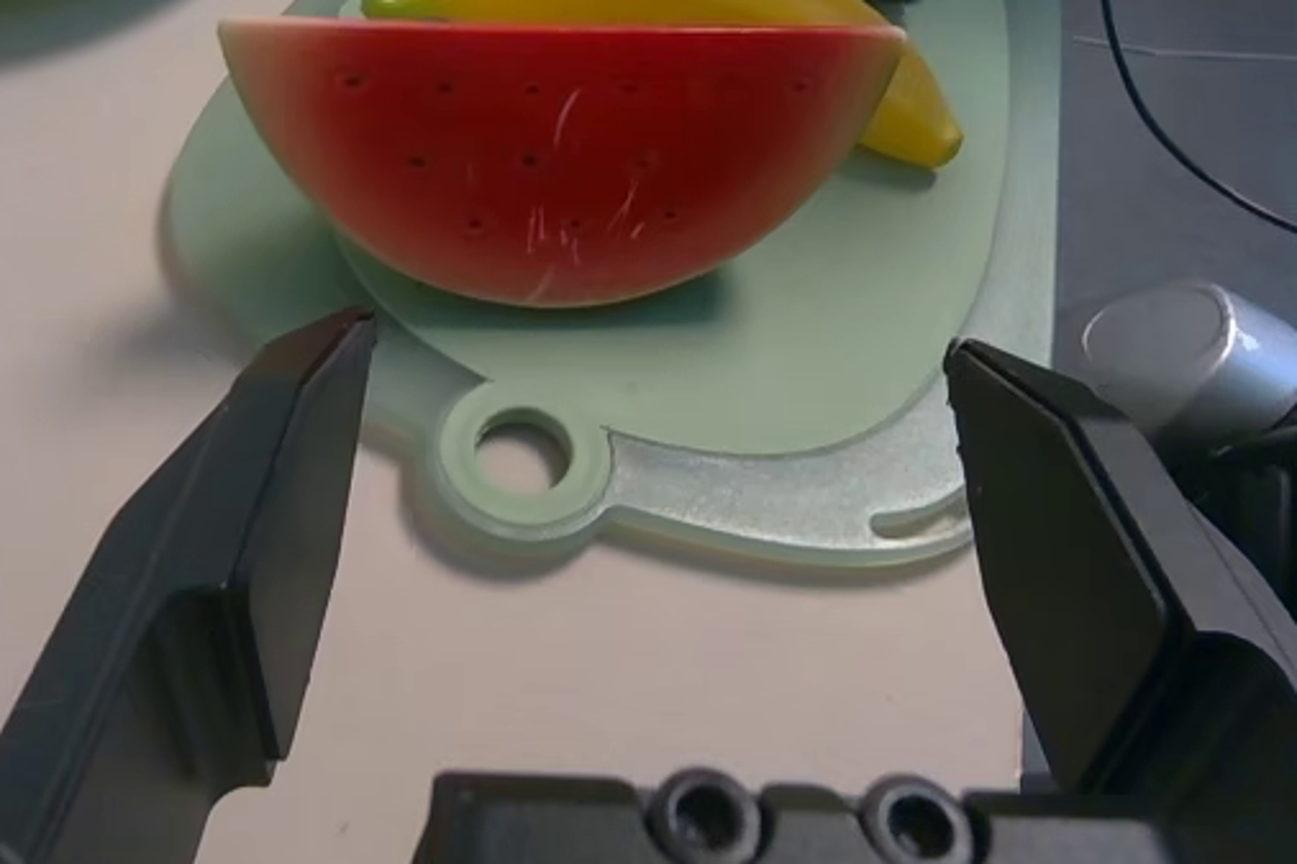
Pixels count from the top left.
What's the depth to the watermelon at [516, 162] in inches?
7.8

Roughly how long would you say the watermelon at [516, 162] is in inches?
4.5

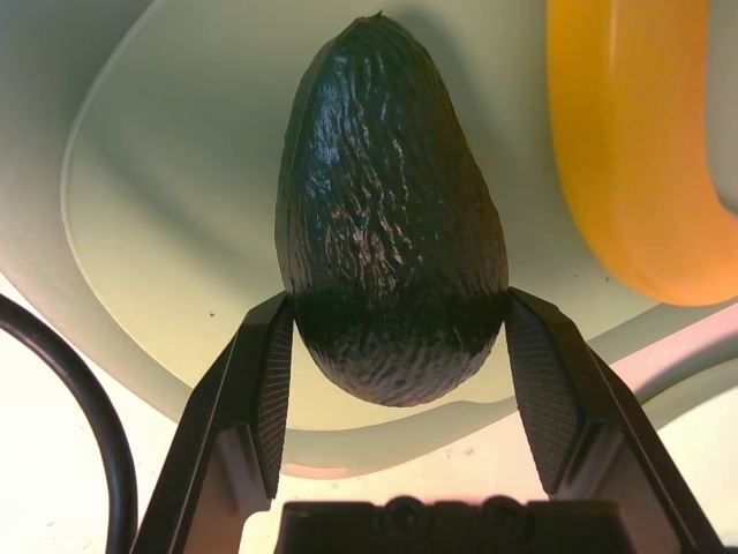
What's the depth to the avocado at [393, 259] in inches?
3.8

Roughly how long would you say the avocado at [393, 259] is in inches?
3.5

